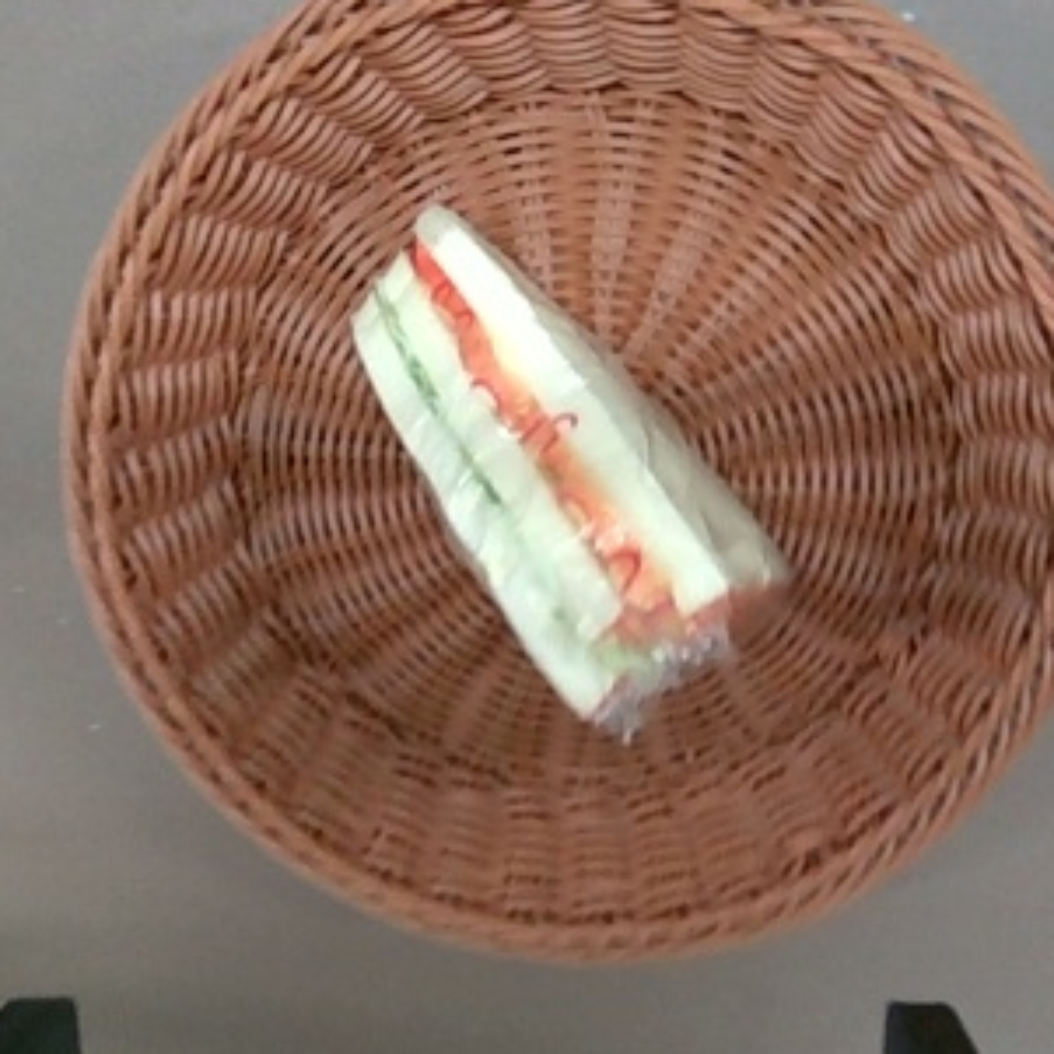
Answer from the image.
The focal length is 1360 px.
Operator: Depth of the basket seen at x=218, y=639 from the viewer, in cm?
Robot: about 42 centimetres
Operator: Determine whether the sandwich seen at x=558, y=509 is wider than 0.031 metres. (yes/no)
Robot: yes
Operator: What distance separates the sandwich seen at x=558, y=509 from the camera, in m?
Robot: about 0.32 metres
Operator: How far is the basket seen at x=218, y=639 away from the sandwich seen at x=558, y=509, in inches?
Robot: about 6 inches
